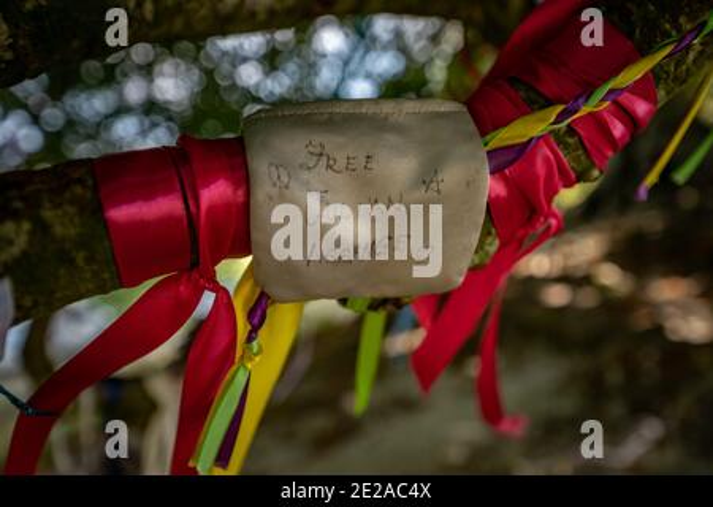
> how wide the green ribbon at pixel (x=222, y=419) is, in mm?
10 millimeters
